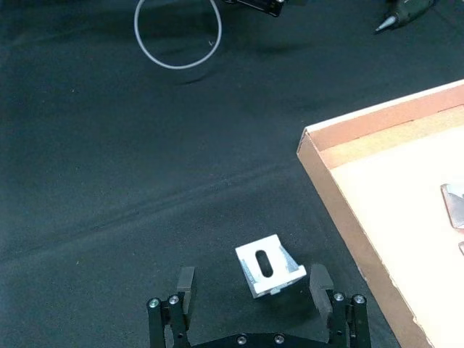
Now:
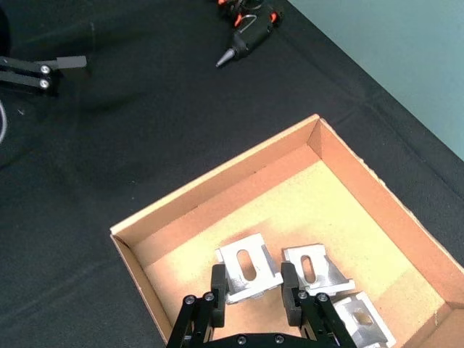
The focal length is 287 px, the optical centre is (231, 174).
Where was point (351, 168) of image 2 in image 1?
out of view
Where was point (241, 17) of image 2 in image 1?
out of view
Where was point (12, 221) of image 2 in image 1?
[204, 120]
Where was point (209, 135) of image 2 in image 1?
[368, 86]
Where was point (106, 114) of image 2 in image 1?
[277, 55]
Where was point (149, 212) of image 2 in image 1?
[338, 122]
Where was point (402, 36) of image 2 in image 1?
out of view
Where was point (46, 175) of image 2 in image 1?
[230, 92]
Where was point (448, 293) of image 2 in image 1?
out of view
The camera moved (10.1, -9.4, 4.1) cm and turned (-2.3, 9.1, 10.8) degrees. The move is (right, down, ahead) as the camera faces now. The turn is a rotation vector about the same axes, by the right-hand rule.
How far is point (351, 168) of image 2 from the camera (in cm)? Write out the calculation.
Same point in image 1: out of view, so can't triangulate
Estimated depth ≈ 25.3 cm
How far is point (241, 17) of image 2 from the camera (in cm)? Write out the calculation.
Same point in image 1: out of view, so can't triangulate
Estimated depth ≈ 33.7 cm
